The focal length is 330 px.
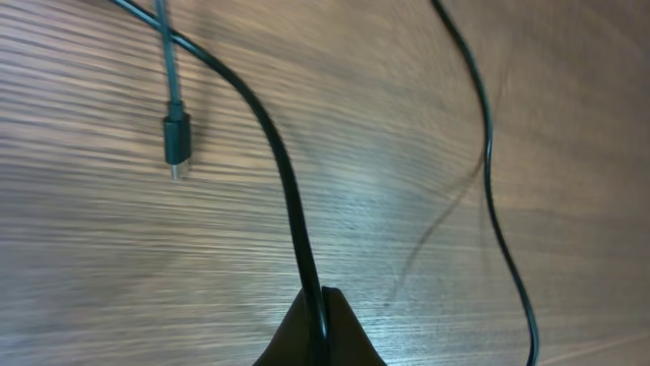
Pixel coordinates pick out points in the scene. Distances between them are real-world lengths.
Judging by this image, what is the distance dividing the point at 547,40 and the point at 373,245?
0.176 metres

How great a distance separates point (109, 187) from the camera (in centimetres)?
11.3

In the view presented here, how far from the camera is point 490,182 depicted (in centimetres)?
20.0

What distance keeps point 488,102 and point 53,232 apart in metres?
0.211

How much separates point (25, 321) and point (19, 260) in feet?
0.068

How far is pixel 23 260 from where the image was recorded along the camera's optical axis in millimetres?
105

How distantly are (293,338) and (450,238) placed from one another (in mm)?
151

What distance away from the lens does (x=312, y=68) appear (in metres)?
0.140

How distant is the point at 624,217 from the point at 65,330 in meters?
0.395

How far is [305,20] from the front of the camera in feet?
0.446

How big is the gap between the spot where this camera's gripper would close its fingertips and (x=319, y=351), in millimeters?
33

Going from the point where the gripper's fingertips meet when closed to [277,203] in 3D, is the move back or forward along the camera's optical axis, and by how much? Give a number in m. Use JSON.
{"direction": "forward", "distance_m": 0.046}

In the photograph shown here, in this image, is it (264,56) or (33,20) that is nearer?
(33,20)

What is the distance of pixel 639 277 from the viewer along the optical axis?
0.315 meters

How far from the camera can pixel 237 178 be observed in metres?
0.132

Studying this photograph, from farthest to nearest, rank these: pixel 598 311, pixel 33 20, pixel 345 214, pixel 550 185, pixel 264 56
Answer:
1. pixel 598 311
2. pixel 550 185
3. pixel 345 214
4. pixel 264 56
5. pixel 33 20

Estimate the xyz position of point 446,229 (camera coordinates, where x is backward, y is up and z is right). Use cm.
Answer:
(-18.9, -2.7, 7.2)

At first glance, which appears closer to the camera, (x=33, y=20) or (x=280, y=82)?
(x=33, y=20)

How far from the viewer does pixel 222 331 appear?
137 mm

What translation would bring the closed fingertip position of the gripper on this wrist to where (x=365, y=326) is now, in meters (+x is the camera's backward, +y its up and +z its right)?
(-0.076, -0.040, 0.023)

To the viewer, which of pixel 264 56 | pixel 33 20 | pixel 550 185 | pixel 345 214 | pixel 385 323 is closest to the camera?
pixel 33 20

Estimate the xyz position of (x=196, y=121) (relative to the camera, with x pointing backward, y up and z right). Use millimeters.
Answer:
(-122, 23, -47)

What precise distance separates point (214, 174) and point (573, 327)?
0.314 m

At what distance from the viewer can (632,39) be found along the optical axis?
0.255 meters

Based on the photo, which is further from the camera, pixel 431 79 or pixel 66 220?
pixel 431 79

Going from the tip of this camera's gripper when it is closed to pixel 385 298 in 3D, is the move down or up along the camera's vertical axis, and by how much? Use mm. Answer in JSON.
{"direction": "down", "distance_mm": 27}

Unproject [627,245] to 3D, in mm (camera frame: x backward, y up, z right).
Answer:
(-296, -57, 277)
